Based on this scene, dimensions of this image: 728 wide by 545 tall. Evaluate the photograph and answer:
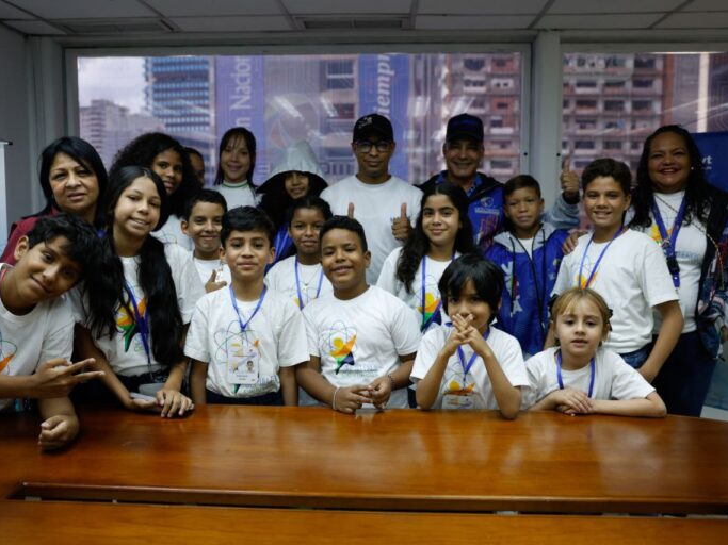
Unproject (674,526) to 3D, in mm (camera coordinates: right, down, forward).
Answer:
(613, 503, 1212)

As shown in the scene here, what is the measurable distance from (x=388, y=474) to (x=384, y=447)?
188 mm

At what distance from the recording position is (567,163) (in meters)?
3.53

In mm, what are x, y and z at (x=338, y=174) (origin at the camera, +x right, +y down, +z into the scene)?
(-203, -781, 4822)

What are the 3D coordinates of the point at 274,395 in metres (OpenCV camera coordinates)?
(-0.33, 0.46, 2.26)

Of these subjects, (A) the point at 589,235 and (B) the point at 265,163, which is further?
(B) the point at 265,163

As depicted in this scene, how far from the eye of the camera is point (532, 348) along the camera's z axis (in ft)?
9.66

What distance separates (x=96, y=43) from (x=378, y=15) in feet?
7.36

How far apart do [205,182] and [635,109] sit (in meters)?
3.35

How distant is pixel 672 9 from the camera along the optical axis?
3860 millimetres

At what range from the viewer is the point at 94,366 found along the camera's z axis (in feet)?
6.76

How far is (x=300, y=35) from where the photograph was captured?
451cm

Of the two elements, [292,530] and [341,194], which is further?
[341,194]

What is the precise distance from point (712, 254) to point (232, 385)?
84.3 inches

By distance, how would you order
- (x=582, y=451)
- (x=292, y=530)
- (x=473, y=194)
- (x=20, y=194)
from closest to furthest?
(x=292, y=530), (x=582, y=451), (x=473, y=194), (x=20, y=194)

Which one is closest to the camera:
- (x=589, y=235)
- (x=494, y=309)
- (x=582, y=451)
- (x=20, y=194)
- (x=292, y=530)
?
(x=292, y=530)

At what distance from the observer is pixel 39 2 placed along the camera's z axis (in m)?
3.74

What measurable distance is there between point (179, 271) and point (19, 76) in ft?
10.6

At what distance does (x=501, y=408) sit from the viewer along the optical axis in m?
1.92

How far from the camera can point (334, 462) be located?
151cm

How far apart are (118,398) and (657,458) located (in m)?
1.63

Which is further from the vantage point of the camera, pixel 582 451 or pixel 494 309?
pixel 494 309

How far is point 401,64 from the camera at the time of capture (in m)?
4.68
